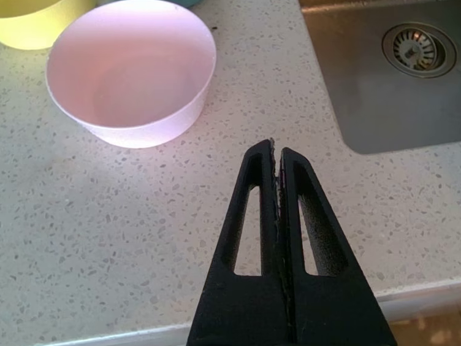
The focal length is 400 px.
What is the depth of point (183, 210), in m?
0.279
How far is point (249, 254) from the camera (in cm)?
26.6
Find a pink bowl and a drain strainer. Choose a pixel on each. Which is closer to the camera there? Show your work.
Pink bowl: pixel (132, 54), depth ≈ 32.1 cm
Drain strainer: pixel (419, 48), depth ≈ 65.4 cm
Compare the depths: 32.1 < 65.4
Closer: pink bowl
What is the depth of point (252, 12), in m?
0.367
